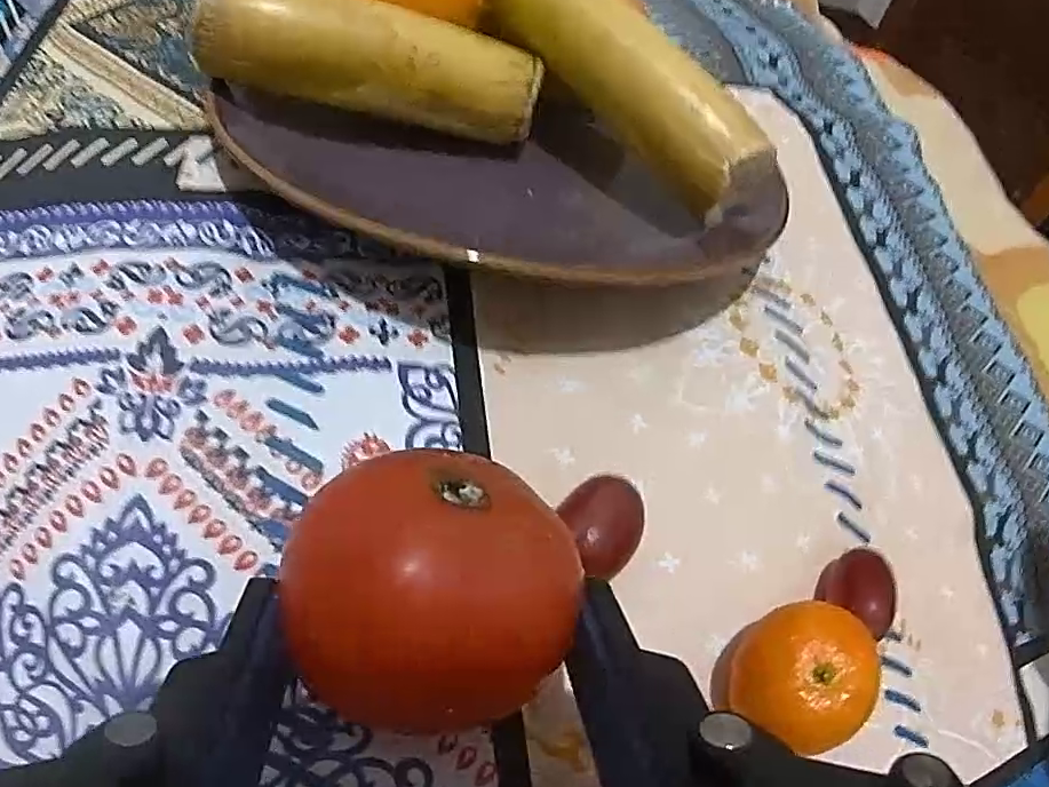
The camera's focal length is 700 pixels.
Q: To end up at the dark round plate seen at column 559, row 207, does the red tomato seen at column 427, row 579 have to move farther from the camera or closer to it?
A: farther
Q: Up or down in the image: which way must the dark round plate seen at column 559, row 207 move to reach the red tomato seen at column 427, row 579?
A: down
Q: Is the red tomato seen at column 427, row 579 less than 19 mm wide? (yes/no)
A: no
